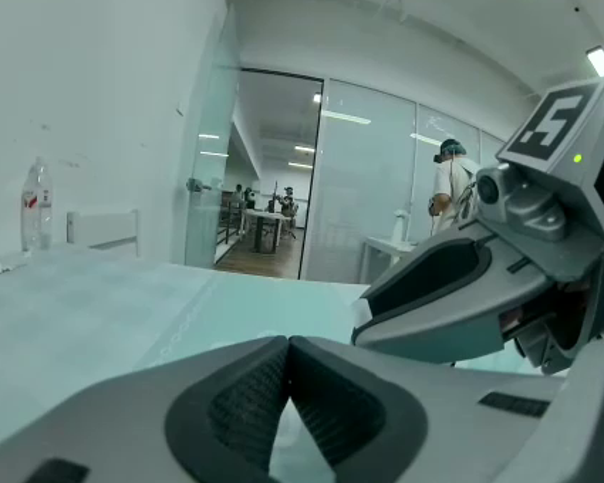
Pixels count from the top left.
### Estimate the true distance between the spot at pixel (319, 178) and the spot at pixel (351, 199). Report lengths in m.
0.39

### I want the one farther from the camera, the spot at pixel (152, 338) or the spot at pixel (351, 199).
spot at pixel (351, 199)

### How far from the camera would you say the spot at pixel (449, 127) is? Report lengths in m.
2.09

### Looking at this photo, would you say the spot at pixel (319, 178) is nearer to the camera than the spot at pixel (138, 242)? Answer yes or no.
no

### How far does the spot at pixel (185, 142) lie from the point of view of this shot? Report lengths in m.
1.07

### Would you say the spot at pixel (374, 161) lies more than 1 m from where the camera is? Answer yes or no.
yes

